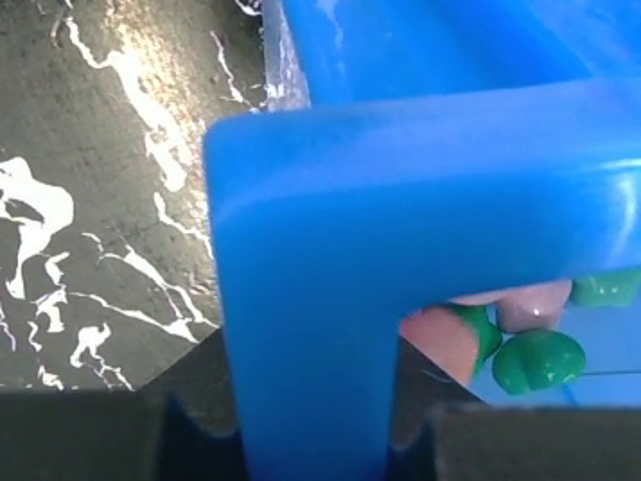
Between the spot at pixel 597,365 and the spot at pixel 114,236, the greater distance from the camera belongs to the spot at pixel 114,236.
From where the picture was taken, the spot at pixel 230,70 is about 9.1 in away.
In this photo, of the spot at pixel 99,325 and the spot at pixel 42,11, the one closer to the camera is the spot at pixel 42,11.
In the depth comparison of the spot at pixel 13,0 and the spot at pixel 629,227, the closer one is the spot at pixel 629,227.
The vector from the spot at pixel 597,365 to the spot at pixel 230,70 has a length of 5.7 in.
